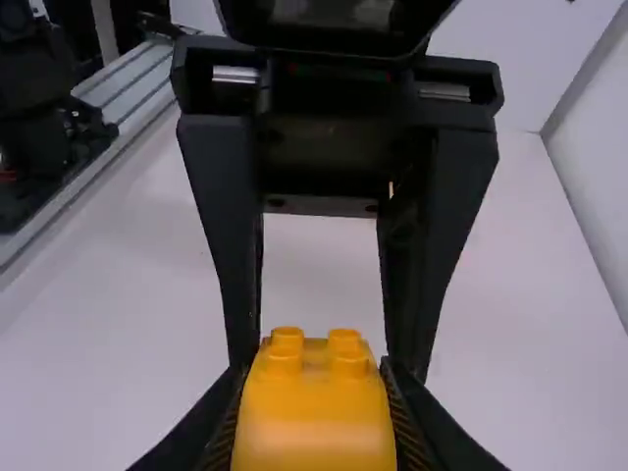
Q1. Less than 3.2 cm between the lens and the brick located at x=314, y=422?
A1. no

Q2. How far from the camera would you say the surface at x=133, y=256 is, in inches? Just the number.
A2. 16.2

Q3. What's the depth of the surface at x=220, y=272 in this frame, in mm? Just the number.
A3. 102

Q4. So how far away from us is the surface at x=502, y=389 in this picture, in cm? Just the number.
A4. 37.7

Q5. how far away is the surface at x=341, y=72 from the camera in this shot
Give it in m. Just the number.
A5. 0.110

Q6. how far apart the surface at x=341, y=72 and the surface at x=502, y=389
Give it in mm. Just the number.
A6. 375

